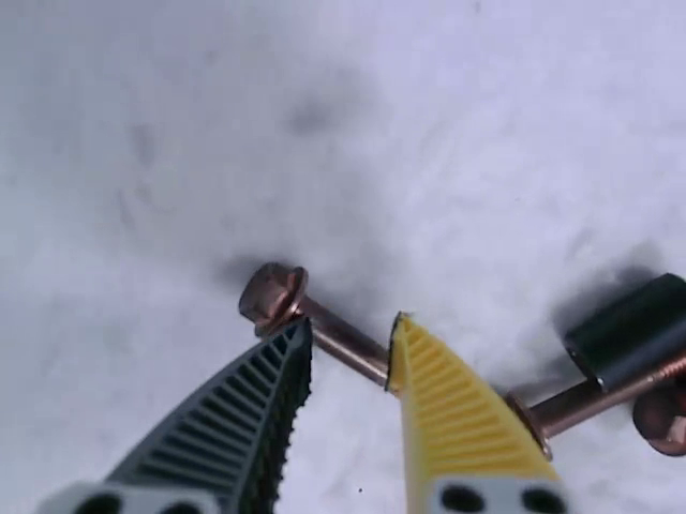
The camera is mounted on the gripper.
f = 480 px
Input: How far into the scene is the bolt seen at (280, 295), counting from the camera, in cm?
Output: 11.8 centimeters.
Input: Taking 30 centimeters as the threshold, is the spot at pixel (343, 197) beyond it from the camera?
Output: No.
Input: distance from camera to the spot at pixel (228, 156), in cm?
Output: 11.6 centimeters.
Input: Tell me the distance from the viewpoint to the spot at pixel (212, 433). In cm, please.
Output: 8.7 centimeters.
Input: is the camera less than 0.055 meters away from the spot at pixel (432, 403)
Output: No.
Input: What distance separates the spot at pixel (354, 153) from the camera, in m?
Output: 0.118 meters.
